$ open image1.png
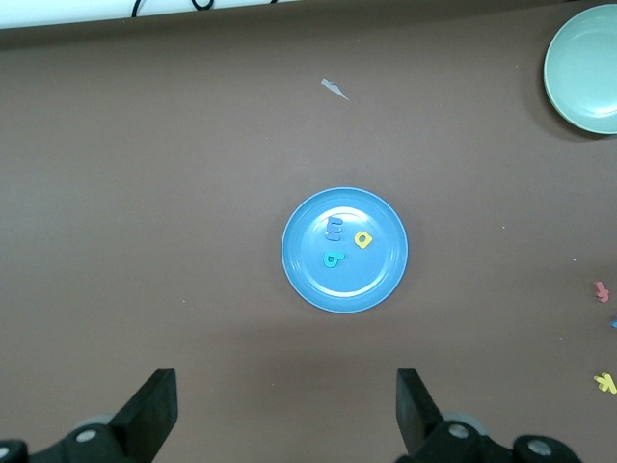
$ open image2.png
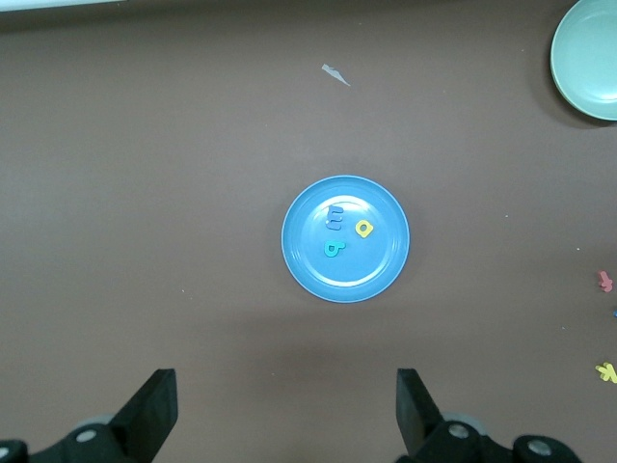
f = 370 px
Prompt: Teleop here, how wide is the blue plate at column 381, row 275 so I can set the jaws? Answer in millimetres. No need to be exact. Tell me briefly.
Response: Close to 197mm.

